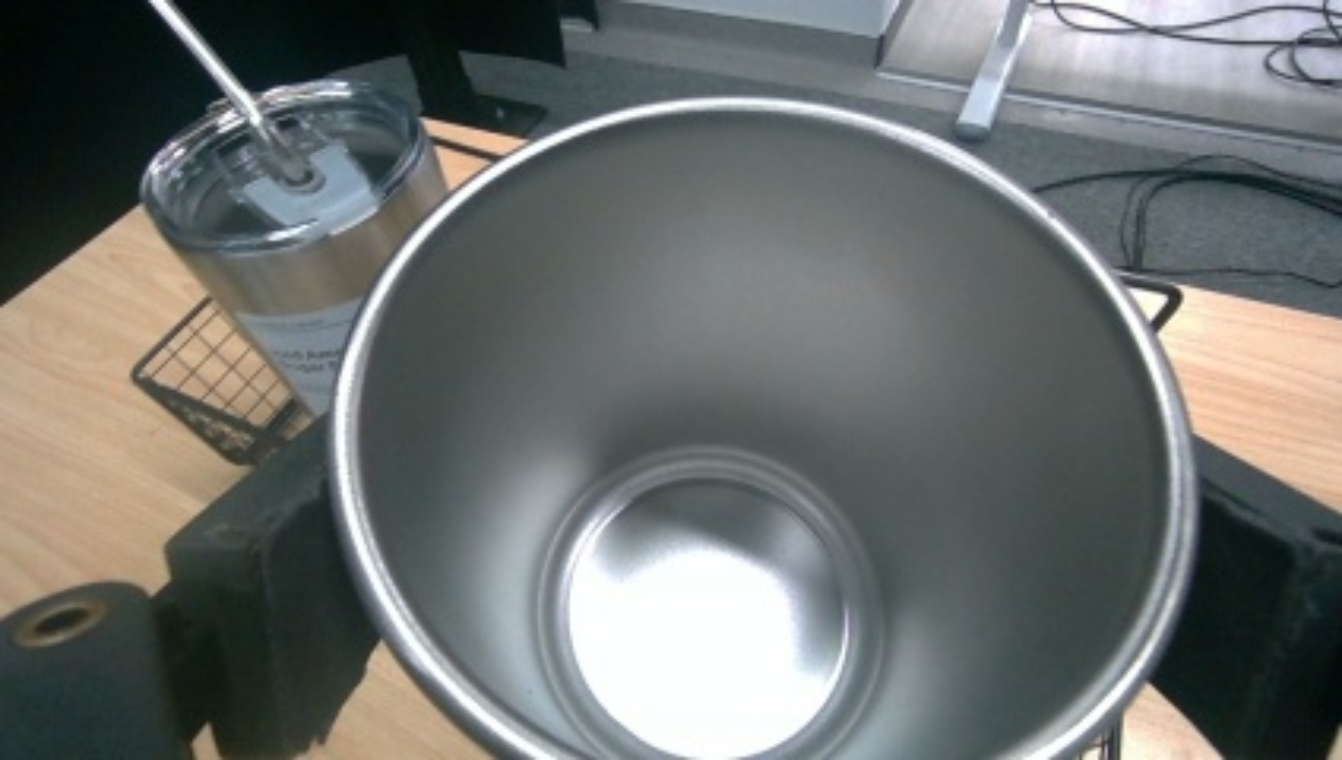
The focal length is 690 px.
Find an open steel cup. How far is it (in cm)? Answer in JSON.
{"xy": [761, 429], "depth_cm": 11.2}
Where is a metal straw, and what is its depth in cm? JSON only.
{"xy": [226, 83], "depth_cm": 20.8}
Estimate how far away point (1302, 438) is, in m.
0.307
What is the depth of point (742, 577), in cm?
10.8
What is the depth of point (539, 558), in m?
0.101
